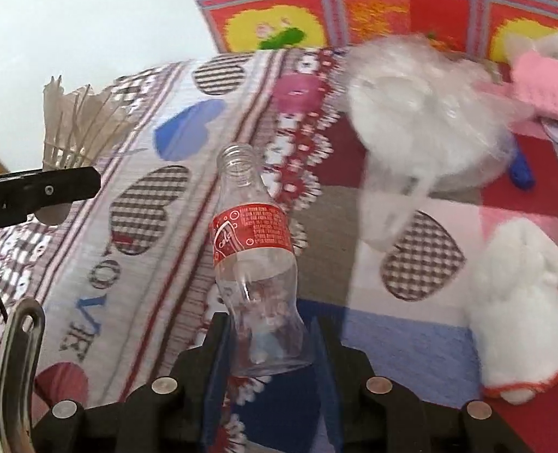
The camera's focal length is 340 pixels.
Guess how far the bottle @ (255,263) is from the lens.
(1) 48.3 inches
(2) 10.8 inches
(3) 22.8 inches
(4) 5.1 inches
4
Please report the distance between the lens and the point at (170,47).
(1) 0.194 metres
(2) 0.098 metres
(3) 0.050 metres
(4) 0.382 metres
4
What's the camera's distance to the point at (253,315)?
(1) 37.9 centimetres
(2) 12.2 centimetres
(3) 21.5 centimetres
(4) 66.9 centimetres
2
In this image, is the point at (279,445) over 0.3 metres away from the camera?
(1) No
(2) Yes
1
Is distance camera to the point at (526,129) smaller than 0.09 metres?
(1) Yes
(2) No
2
